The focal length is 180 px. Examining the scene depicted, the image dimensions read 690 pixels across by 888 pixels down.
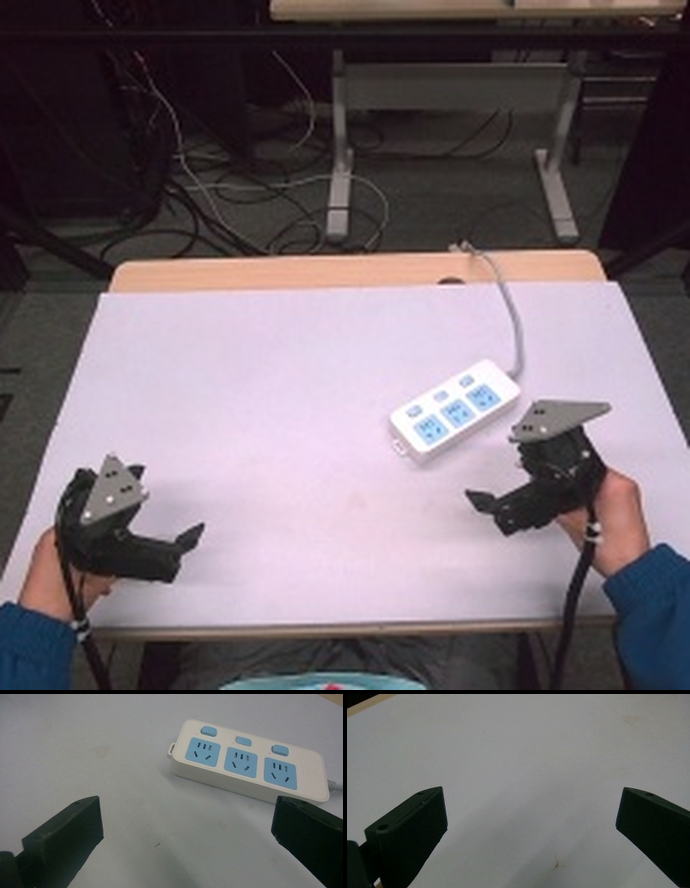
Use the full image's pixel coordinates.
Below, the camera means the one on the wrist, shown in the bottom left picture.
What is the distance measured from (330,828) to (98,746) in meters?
0.232

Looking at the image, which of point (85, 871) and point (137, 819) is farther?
point (137, 819)

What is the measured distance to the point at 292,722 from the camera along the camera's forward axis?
27.4cm

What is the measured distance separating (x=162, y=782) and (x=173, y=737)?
75 mm

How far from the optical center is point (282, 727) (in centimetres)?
26.7

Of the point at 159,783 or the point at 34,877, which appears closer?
the point at 34,877

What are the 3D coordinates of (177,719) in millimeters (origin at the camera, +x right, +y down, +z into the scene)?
(9, -106, 261)

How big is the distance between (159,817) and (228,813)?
7.5 centimetres

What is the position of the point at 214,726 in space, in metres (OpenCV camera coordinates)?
(0.053, -0.079, 0.215)

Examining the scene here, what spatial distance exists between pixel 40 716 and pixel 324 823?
321 millimetres

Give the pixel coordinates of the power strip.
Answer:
(247, 767)

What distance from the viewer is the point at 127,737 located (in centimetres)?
23.7

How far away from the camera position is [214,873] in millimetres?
161

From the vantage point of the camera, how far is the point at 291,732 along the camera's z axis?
0.263 m

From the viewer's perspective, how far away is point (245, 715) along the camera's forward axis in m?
0.276

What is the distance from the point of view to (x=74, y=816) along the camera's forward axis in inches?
2.75

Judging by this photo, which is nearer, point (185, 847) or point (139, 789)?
point (185, 847)

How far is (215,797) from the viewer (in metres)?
0.200
